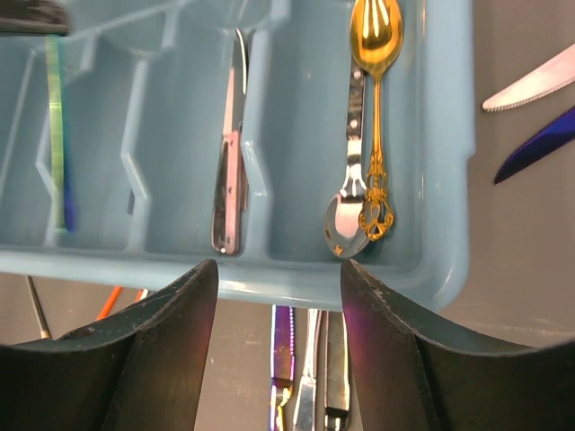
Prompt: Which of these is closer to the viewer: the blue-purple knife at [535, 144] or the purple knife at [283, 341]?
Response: the blue-purple knife

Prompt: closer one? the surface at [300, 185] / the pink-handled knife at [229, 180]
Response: the surface at [300, 185]

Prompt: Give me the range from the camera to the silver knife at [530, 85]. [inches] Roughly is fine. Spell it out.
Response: ten inches

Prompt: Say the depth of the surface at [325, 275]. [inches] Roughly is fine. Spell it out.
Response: eight inches

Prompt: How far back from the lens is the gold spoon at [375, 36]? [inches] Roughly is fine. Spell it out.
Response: eleven inches

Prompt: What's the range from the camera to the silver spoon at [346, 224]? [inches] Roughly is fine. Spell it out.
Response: ten inches

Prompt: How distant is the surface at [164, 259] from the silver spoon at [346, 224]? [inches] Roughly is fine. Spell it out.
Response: five inches

